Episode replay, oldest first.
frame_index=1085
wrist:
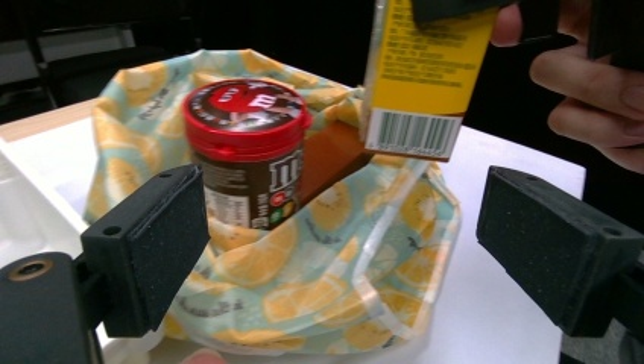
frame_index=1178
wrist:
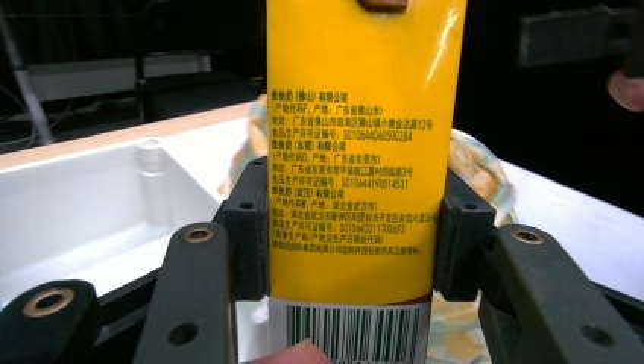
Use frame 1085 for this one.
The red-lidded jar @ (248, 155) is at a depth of 6.2 inches.
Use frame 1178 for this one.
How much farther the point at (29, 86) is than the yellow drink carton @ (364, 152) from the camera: 47.4 inches.
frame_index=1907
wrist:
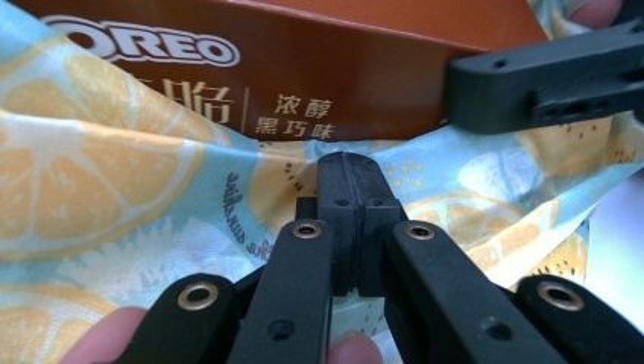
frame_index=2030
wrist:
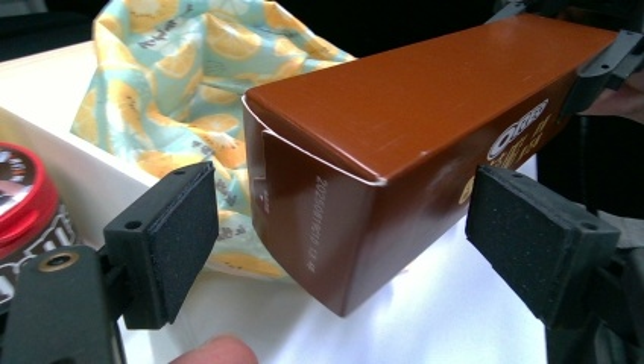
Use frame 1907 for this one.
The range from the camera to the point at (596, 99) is 2.9 inches.
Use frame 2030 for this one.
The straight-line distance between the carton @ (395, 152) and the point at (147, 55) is 8.2 inches.
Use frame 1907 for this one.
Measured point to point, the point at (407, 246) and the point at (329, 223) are 0.8 inches apart.
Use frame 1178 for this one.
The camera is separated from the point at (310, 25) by 2.9 inches.
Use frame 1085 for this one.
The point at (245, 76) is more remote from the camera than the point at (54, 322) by 10.0 inches.
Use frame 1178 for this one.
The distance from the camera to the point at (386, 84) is 3.0 inches.
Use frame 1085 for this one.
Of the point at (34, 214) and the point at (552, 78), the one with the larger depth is the point at (34, 214).
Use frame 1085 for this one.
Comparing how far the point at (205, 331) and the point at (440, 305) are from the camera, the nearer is the point at (205, 331).
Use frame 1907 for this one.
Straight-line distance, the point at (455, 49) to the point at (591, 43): 1.3 inches.
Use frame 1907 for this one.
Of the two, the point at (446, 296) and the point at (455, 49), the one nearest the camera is the point at (446, 296).
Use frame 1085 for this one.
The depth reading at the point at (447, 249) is 9.8 inches.
